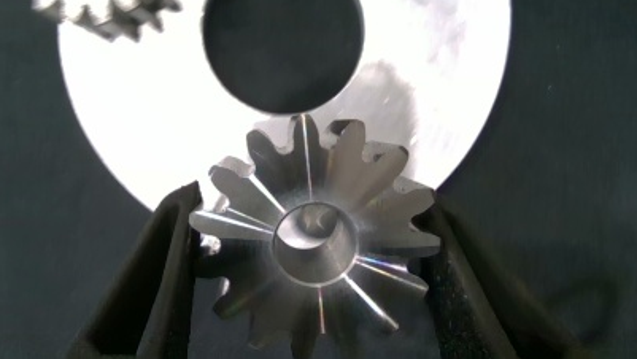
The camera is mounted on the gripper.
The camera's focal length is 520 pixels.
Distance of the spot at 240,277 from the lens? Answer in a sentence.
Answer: Along the camera's viewing axis, the spot at 240,277 is 9.8 centimetres out.
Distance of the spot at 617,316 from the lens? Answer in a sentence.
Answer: Along the camera's viewing axis, the spot at 617,316 is 19.0 centimetres out.
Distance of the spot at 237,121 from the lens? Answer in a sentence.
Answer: Along the camera's viewing axis, the spot at 237,121 is 16.7 centimetres out.
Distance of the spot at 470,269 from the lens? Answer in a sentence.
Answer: Along the camera's viewing axis, the spot at 470,269 is 9.6 centimetres out.
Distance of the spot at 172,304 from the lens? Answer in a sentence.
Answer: Along the camera's viewing axis, the spot at 172,304 is 8.2 centimetres out.
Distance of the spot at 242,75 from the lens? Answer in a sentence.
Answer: Along the camera's viewing axis, the spot at 242,75 is 17.1 centimetres out.
